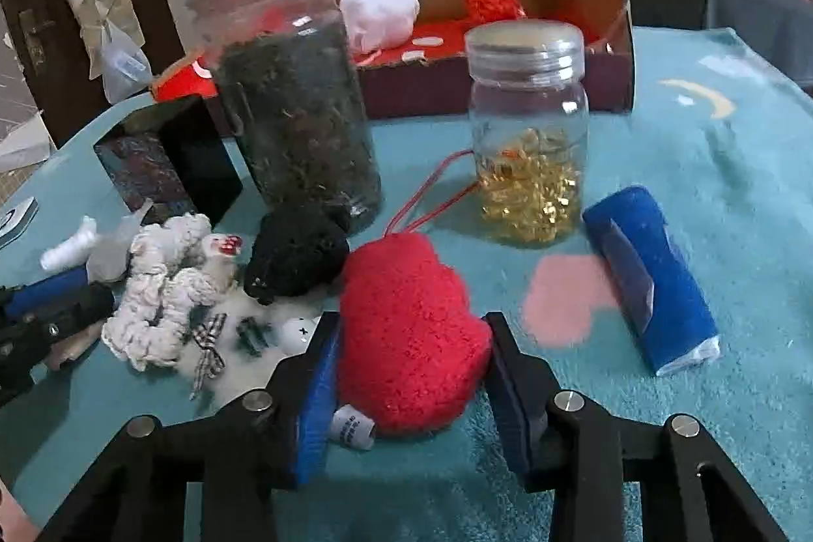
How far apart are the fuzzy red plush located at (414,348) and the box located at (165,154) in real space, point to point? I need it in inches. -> 6.0 in.
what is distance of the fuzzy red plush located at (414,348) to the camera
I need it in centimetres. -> 9.7 cm.
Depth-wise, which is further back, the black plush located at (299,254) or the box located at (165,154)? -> The box.
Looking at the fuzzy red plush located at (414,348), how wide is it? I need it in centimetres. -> 4.1 cm.
